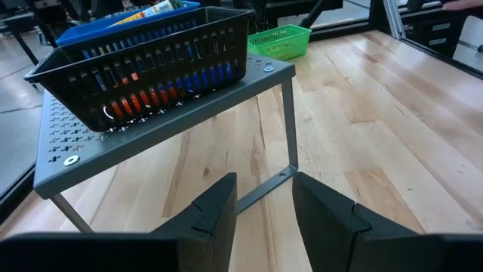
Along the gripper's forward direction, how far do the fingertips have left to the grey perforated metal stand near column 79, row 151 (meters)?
0.056
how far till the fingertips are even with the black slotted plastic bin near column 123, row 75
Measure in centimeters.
6.9
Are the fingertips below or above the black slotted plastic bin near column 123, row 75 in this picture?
below
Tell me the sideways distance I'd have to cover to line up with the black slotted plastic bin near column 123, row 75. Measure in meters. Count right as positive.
-0.090
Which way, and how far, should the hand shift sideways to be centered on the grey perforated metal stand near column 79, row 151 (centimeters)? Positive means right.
-12.3
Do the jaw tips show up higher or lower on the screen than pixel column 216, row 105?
lower
